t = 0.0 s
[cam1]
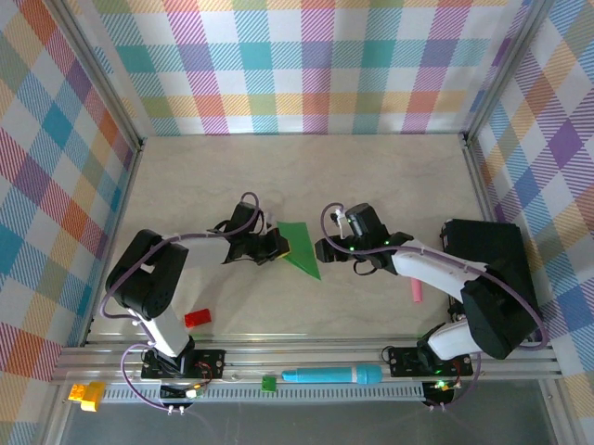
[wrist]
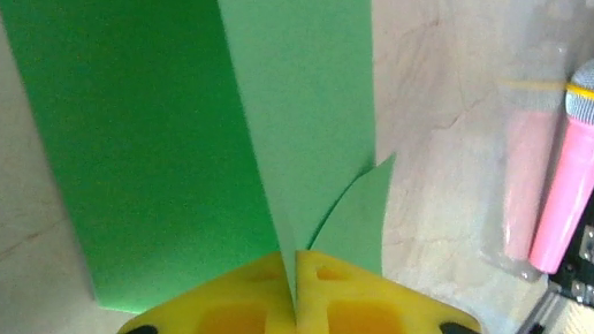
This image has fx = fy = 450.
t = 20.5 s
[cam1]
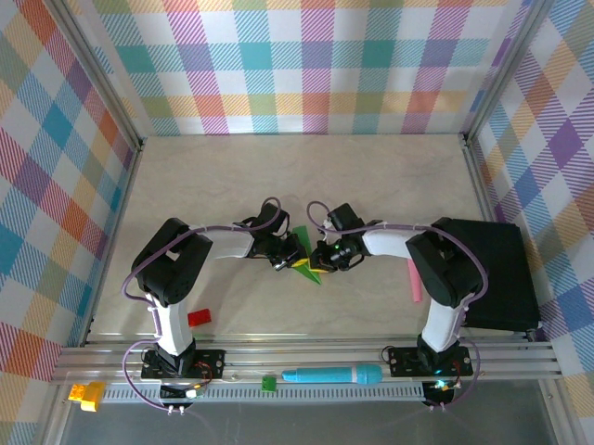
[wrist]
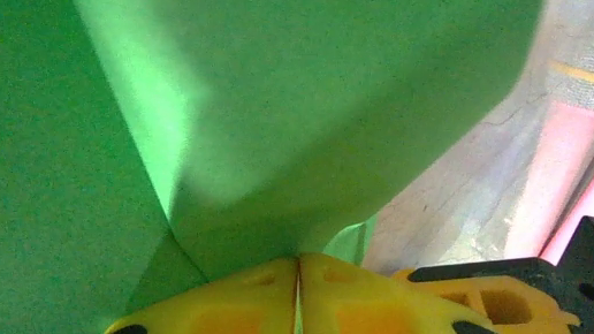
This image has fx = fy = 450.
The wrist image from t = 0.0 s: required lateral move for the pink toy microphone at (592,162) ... Right.
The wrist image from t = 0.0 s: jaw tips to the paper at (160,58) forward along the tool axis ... 8 millimetres.
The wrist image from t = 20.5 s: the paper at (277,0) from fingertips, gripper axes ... 3 millimetres left, 59 millimetres up, 8 millimetres back.
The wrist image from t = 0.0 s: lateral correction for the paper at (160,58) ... Left.
